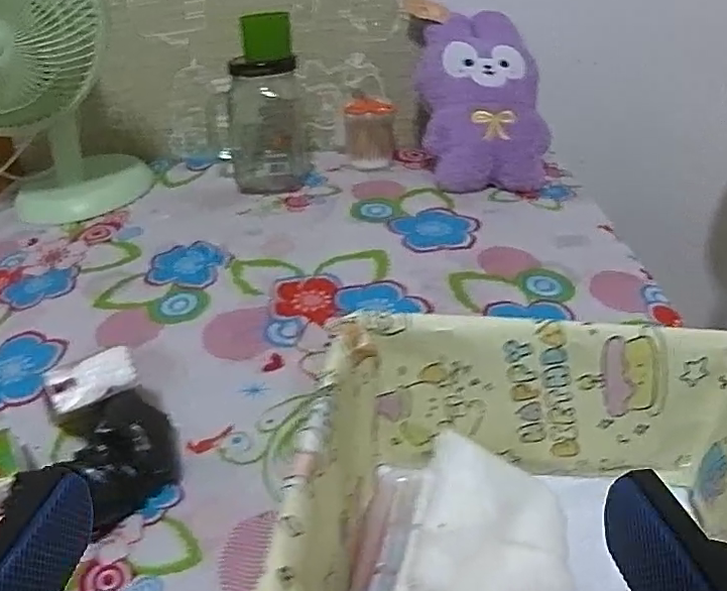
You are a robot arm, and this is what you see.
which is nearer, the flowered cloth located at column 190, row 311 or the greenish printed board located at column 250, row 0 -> the flowered cloth
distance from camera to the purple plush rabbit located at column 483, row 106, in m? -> 0.610 m
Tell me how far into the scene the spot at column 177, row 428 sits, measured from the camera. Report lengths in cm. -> 34.3 cm
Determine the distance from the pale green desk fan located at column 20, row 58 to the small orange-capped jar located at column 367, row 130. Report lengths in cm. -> 37.0 cm
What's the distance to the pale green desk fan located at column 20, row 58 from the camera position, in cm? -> 47.3 cm
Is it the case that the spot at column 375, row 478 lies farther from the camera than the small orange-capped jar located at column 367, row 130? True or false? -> false
